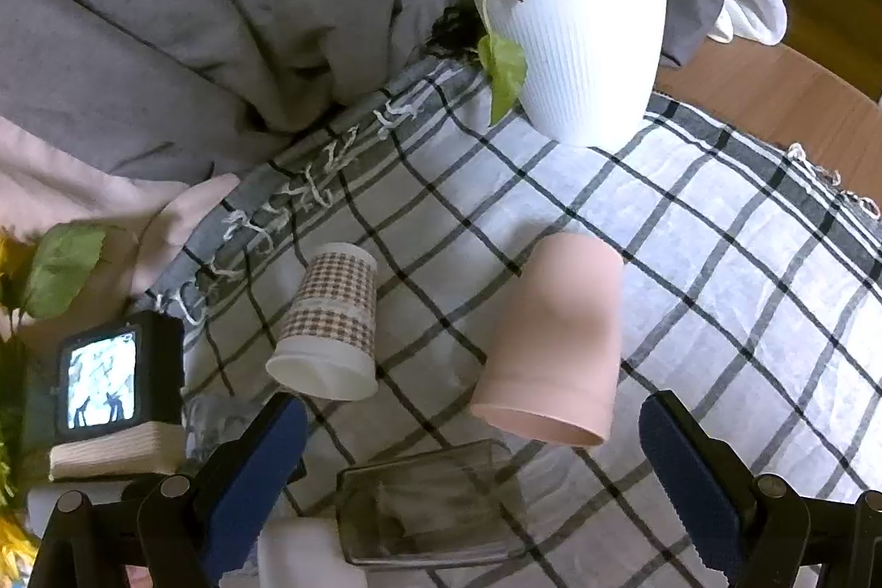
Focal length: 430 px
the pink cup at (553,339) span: 121 millimetres.
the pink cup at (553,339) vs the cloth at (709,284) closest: The pink cup.
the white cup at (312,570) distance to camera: 181 millimetres.
